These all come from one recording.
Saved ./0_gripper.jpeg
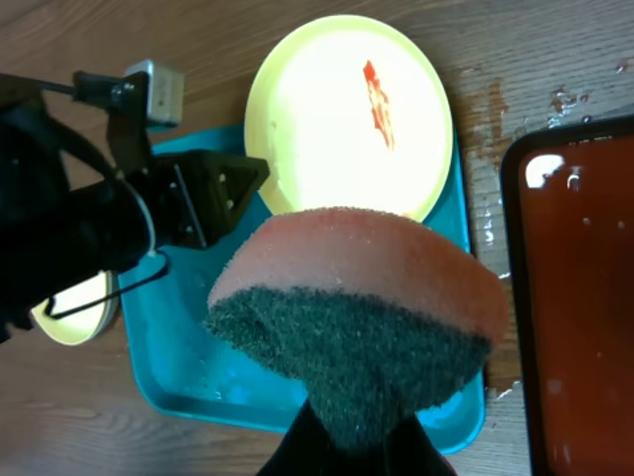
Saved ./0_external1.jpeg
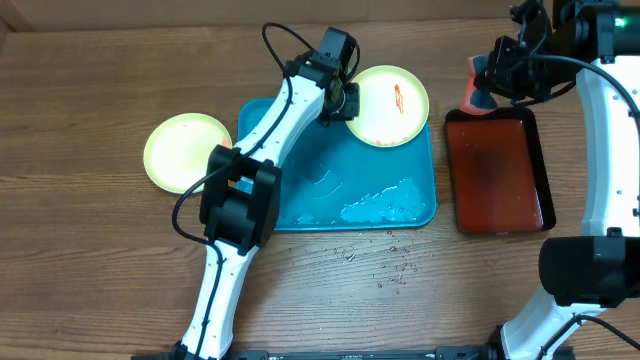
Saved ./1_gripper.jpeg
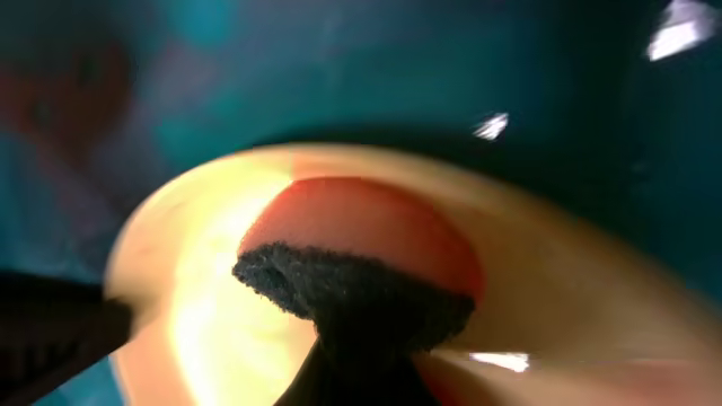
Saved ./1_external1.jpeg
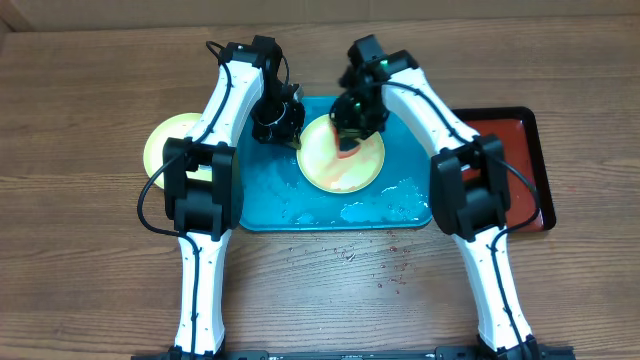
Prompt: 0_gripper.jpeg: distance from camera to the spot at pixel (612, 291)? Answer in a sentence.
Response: The camera is 0.283 m from the spot at pixel (612, 291).

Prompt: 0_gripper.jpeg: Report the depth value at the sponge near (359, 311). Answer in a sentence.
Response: I'd estimate 0.063 m.

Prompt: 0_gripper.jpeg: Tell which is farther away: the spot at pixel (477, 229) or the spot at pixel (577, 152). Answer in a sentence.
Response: The spot at pixel (477, 229) lies farther out.

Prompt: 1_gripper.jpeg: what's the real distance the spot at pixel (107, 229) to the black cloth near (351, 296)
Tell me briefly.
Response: Straight line: 0.131 m.

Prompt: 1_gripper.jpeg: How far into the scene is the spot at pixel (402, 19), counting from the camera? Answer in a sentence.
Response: The depth is 0.076 m.

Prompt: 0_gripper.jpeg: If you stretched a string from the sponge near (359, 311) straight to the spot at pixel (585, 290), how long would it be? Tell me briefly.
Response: ~0.295 m

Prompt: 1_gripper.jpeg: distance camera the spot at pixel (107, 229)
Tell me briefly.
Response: Maybe 0.149 m.

